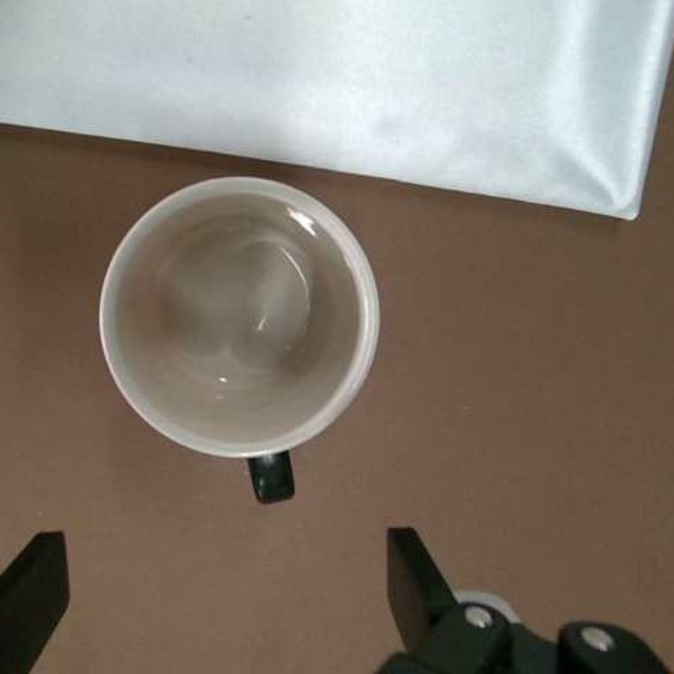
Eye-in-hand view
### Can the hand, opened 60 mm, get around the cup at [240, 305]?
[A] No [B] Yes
A

